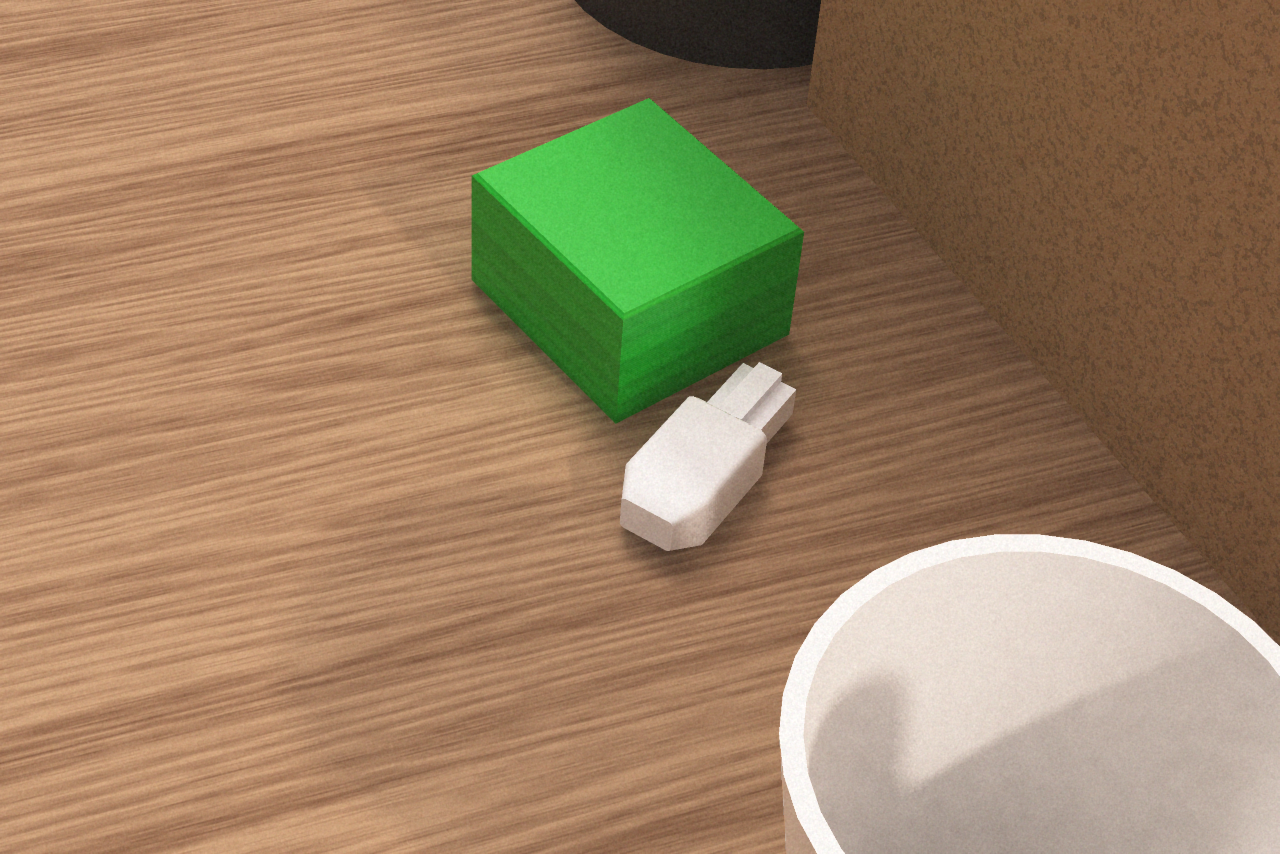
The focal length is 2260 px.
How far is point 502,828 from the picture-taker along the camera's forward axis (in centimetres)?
35.9

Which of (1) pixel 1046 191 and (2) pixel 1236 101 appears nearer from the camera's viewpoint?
(2) pixel 1236 101

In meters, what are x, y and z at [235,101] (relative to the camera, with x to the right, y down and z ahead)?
(-0.086, -0.069, 0.479)

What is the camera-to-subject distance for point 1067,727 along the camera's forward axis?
0.32m

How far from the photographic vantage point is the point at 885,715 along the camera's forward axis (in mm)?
314

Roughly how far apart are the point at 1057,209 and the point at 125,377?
0.18m

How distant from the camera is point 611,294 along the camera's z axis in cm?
40.4

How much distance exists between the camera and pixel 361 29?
499 millimetres

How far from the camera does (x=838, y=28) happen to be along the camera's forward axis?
0.47 m

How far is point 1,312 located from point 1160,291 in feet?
0.71

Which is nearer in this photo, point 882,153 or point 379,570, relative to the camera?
point 379,570

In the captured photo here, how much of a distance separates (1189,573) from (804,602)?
7.0 centimetres

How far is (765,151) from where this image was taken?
478 millimetres

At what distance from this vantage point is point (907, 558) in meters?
0.30

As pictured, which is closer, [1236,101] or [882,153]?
[1236,101]

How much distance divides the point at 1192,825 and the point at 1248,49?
0.402 ft

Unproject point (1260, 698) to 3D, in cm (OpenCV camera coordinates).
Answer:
(8.1, 3.5, 29.4)
